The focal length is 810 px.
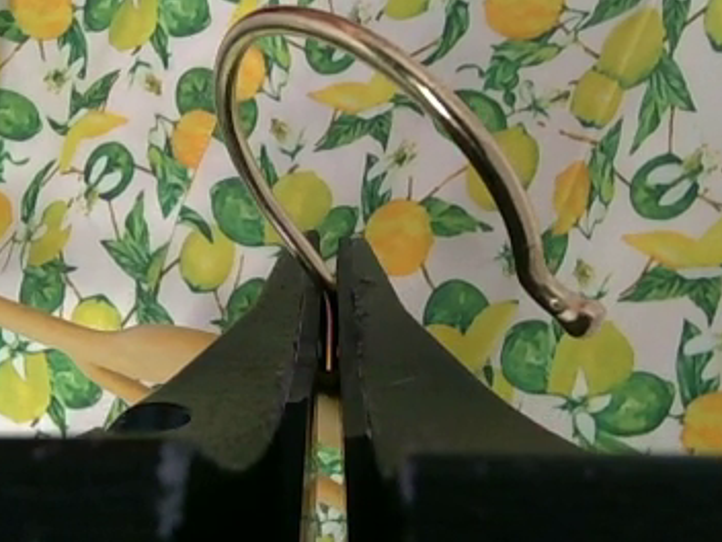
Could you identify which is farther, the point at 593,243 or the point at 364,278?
the point at 593,243

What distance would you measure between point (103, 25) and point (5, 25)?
0.04 m

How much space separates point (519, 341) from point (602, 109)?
79 millimetres

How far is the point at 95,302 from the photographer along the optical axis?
282 mm

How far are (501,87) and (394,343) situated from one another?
188 millimetres

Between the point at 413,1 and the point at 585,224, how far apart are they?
0.10m

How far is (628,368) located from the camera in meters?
0.25

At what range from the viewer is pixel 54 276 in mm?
288

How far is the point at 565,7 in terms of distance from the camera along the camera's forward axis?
0.26 metres

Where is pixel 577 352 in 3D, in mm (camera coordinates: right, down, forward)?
(66, 24, 251)

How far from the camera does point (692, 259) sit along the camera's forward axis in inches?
9.76

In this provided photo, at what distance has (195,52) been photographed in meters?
0.28

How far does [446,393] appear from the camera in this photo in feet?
0.27

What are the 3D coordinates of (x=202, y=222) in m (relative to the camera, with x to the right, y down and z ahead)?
(-0.055, -0.019, 0.275)

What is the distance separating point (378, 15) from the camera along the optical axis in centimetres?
27.6

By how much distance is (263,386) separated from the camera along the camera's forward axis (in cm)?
8.6

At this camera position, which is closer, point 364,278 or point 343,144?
point 364,278

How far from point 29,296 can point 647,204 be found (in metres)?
0.22

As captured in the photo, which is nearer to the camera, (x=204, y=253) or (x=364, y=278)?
(x=364, y=278)

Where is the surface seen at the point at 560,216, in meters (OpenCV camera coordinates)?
(0.063, -0.019, 0.258)

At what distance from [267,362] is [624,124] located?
0.647ft
